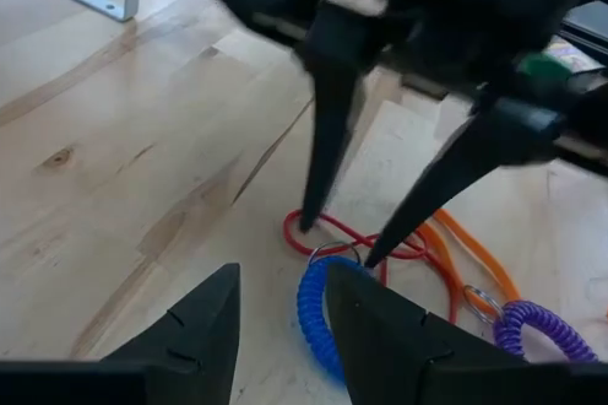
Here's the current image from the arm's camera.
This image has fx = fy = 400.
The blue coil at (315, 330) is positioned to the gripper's right.
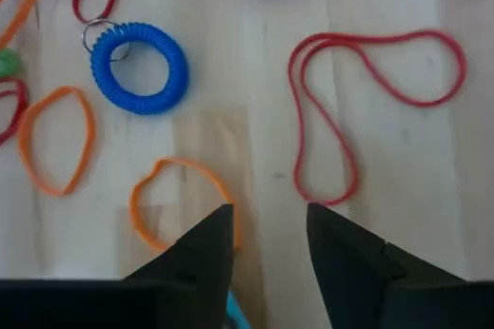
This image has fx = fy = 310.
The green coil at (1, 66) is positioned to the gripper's left.
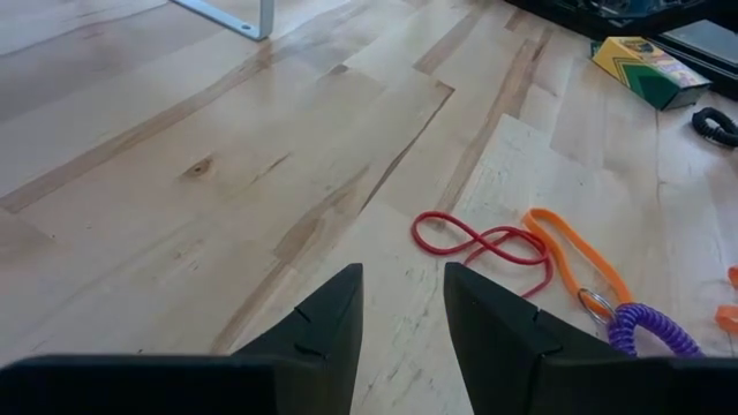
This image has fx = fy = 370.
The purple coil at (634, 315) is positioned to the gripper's right.
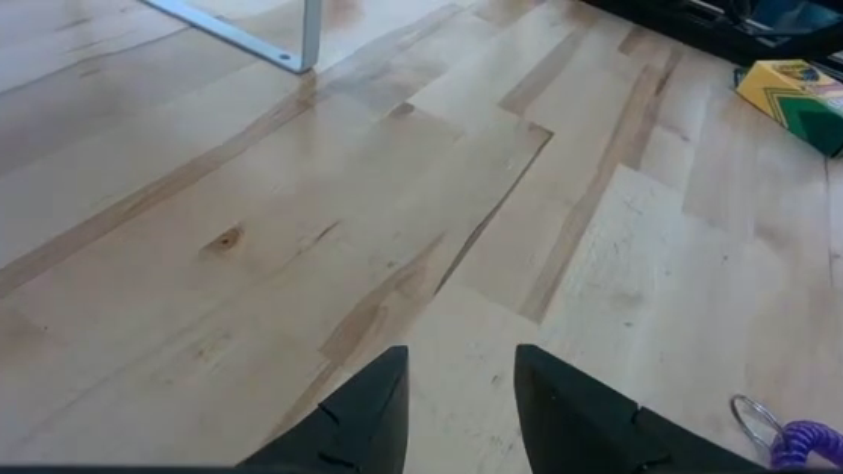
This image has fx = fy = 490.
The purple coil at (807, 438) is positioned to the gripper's right.
